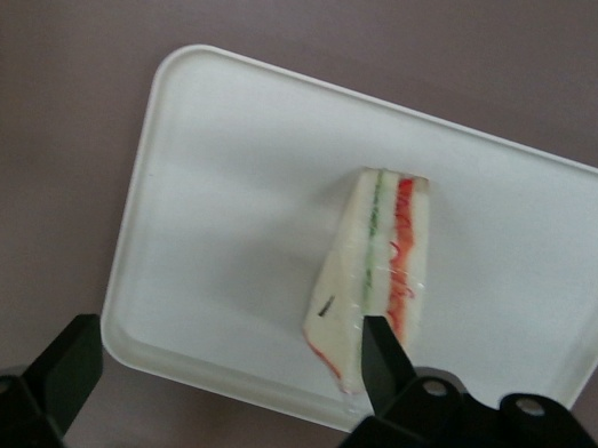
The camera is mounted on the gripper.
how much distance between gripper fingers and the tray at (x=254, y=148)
0.175 metres.
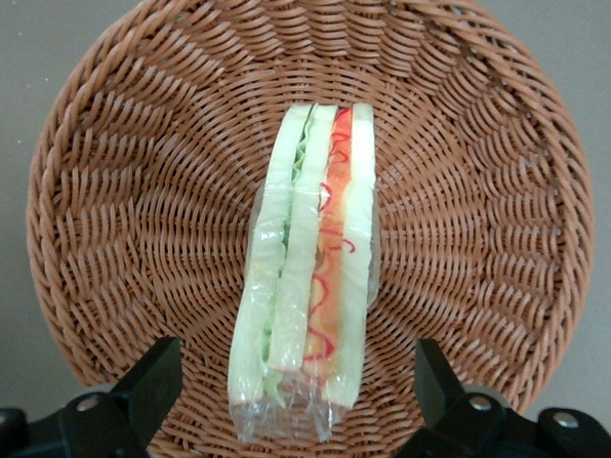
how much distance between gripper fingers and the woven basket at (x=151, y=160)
0.153 metres.
